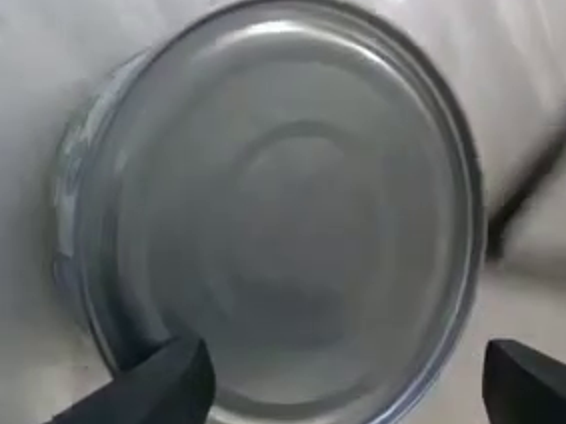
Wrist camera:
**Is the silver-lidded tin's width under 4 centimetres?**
nope

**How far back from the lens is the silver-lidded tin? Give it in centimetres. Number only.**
11.1

